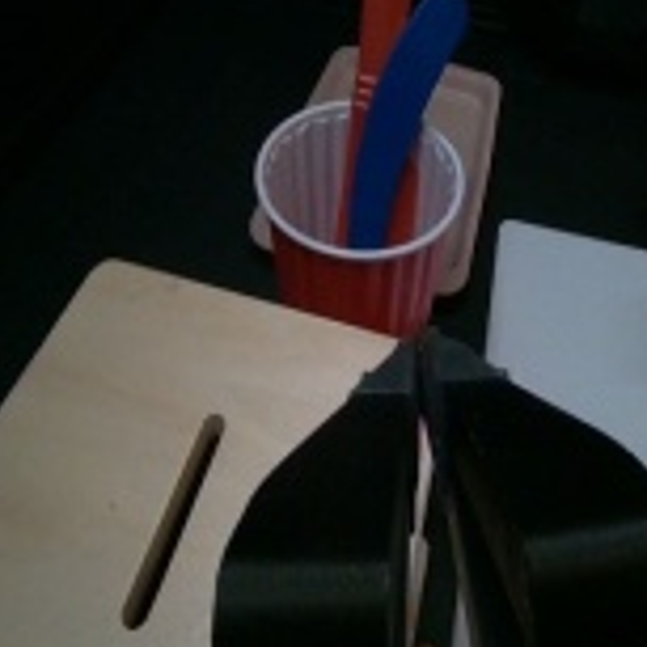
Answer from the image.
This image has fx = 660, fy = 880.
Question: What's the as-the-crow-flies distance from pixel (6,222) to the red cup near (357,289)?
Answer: 32.4 centimetres

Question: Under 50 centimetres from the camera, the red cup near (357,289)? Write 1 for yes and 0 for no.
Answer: 1

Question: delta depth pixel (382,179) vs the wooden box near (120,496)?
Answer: 11.3 centimetres

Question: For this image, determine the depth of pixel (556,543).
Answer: 7.2 centimetres

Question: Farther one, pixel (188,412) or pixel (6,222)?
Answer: Pixel (6,222)

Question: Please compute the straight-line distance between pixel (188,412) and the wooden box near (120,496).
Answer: 3.2 centimetres

